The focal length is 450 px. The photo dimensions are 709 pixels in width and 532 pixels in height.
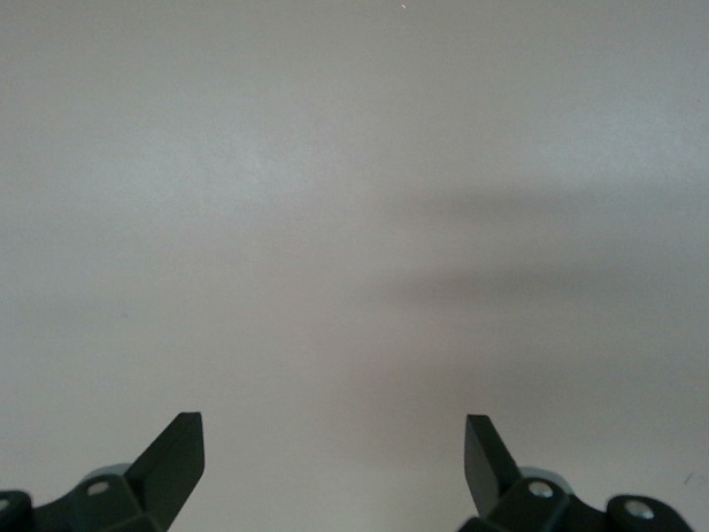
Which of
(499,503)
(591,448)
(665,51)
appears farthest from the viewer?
(591,448)

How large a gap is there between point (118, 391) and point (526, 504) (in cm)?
60.5

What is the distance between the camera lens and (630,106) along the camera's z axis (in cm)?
47.7

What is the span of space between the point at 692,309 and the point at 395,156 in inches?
15.40

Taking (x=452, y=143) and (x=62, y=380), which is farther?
(x=62, y=380)

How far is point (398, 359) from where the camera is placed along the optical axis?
0.549 metres

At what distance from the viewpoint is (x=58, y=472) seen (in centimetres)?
60.6

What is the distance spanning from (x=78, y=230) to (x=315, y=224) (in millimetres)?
288

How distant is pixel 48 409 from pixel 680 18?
2.868 feet

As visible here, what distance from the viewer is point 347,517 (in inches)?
23.05

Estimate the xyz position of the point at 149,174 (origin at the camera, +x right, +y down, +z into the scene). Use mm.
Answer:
(-239, -107, 524)

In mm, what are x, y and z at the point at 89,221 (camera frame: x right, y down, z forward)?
(-319, -54, 539)

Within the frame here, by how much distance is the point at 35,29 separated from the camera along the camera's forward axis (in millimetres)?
508

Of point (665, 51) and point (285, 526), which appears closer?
point (665, 51)

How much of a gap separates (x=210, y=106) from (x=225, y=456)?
1.438 ft

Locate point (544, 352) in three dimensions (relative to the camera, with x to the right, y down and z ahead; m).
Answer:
(0.231, 0.105, 0.535)

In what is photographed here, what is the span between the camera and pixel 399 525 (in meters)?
0.582

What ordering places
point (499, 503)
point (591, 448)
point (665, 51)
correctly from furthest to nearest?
point (591, 448) → point (665, 51) → point (499, 503)

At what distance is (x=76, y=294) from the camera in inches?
21.92

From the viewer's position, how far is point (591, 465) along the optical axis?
554 mm

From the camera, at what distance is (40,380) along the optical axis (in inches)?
22.88

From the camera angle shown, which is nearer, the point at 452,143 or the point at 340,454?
the point at 452,143

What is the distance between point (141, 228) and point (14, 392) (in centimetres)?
29.0
